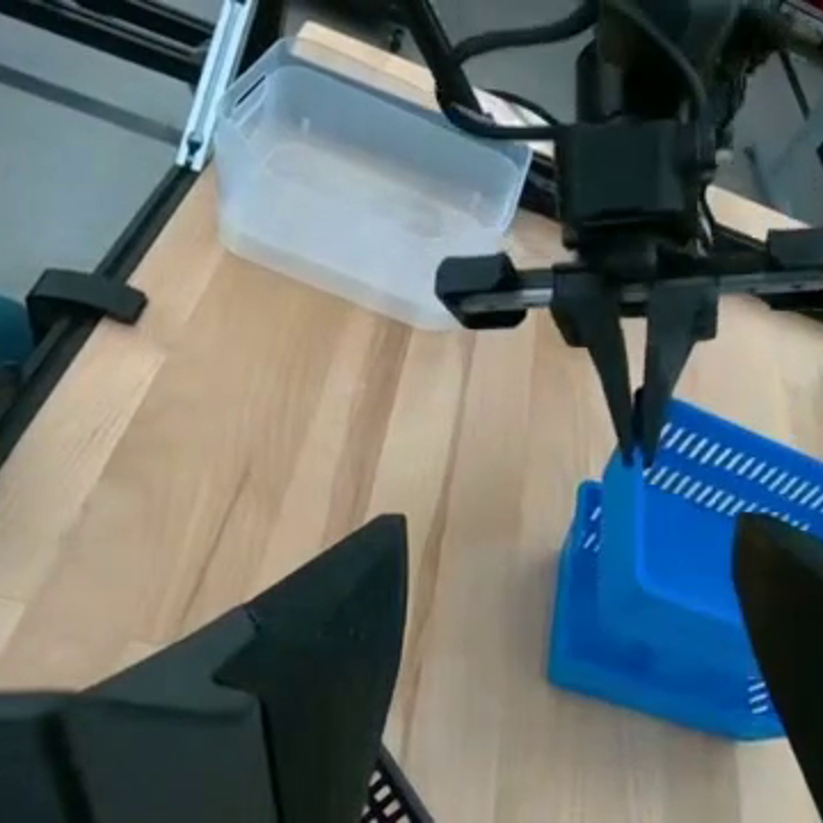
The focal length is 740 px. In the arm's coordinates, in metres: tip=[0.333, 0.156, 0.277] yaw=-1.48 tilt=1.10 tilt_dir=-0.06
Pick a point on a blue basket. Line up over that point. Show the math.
Blue basket: pixel (728, 472)
Spot straight below the gripper: below the image
Error right in the image: about 0.178 m
Error up in the image: about 0.192 m
Image right, in the arm's axes = (cos(yaw), sin(yaw)) = (cos(-1.48), sin(-1.48)) = (0.091, -0.996)
Image up, in the arm's axes = (-sin(yaw), cos(yaw)) = (0.996, 0.091)
Move = error right * image right + error up * image up = 0.178 * (0.091, -0.996) + 0.192 * (0.996, 0.091) = (0.207, -0.160) m
Target = tip + move = (0.333, 0.156) + (0.207, -0.160) = (0.540, -0.004) m
Distance to move = sqrt(0.207^2 + (-0.160)^2) = 0.262 m
Lined up before the move (within 0.02 m)? 0.262 >= 0.02, so no
